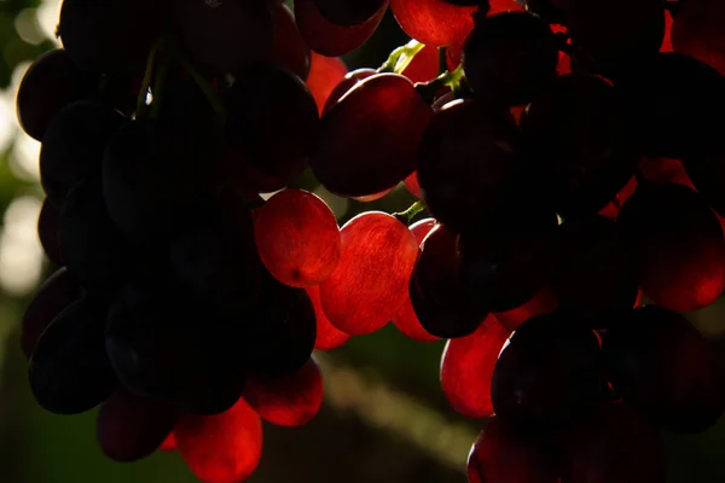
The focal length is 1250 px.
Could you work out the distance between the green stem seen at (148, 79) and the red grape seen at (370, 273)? ~2.2 inches
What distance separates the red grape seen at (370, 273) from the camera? Around 9.2 inches.
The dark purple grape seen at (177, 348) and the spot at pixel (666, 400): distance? Estimated: 3.2 inches.
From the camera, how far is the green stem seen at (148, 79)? Around 8.2 inches.
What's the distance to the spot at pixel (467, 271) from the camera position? Looks like 8.0 inches.
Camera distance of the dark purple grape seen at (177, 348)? About 8.1 inches from the camera.
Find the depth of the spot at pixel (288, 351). Maybe 8.7 inches.
